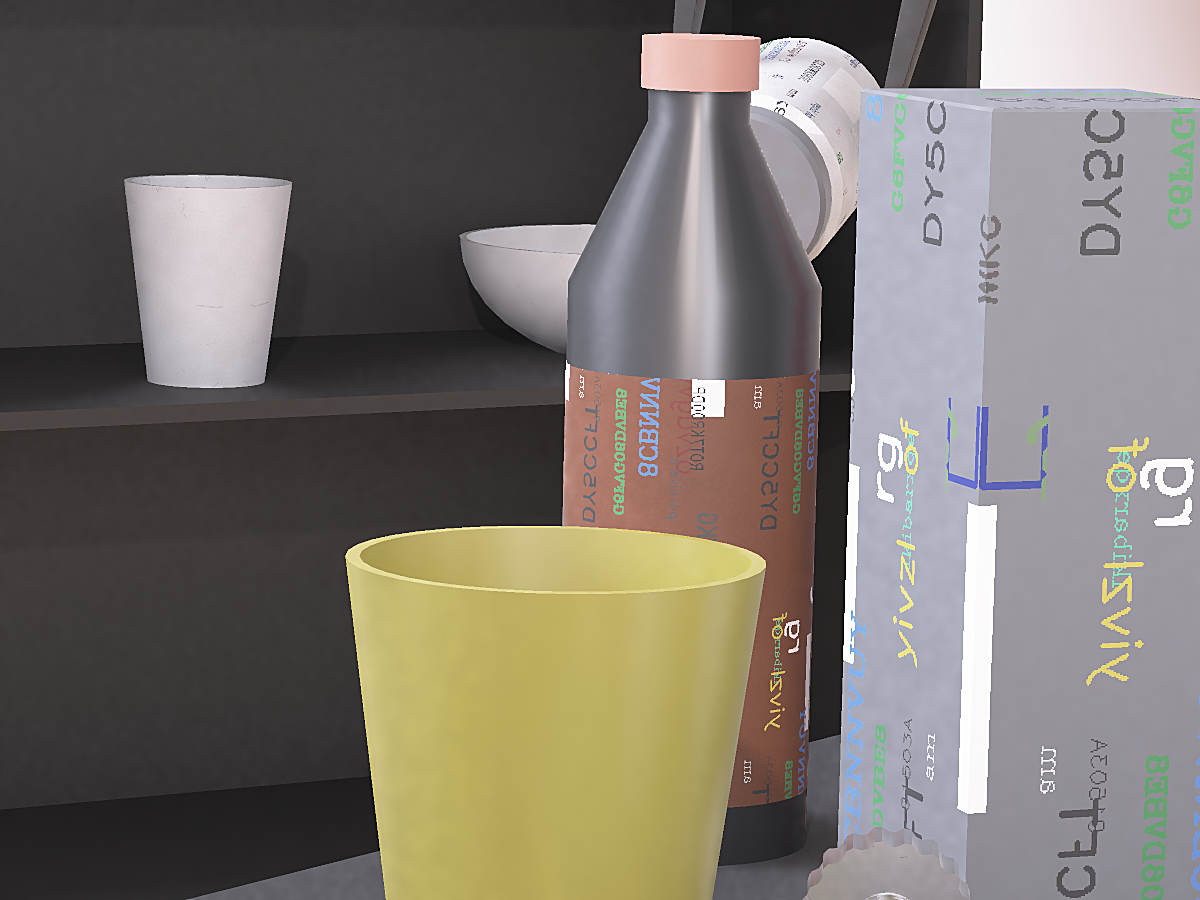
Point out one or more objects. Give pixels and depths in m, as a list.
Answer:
- bottle (708,390): 1.148 m

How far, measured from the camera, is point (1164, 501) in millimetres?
1075

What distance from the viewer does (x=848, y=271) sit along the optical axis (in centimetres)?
212.8

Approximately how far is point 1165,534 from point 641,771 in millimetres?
173

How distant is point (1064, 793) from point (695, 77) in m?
0.209

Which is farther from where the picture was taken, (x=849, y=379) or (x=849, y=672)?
(x=849, y=379)

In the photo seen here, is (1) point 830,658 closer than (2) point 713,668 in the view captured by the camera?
No

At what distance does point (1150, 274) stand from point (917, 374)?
0.200 feet

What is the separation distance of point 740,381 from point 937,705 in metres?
0.112

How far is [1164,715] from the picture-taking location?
1.083 metres

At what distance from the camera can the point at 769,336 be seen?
1152 mm

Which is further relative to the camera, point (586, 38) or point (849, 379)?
point (586, 38)

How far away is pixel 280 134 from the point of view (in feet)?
6.893

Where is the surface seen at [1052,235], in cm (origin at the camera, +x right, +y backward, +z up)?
(10.4, -105.5, 4.9)

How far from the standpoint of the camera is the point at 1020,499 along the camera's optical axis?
3.482 ft

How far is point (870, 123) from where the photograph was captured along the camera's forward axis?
1108 millimetres

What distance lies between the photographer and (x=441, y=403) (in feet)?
6.327

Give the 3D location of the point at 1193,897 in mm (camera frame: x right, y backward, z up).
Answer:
(141, -1092, -106)
